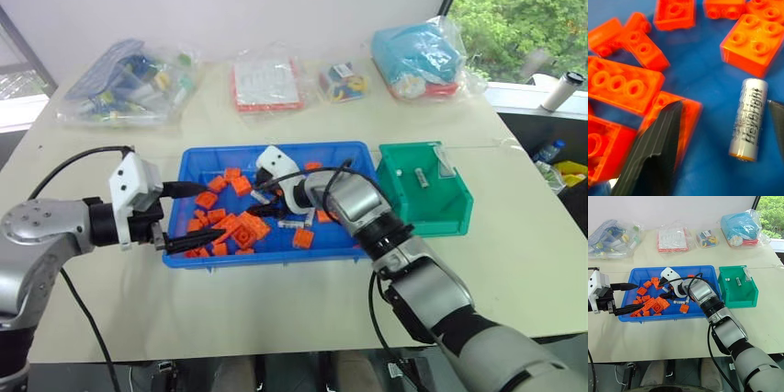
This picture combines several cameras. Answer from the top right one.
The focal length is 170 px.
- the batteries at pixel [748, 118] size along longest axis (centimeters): 5.0
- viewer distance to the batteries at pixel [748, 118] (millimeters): 97
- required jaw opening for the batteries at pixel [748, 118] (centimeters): 1.5
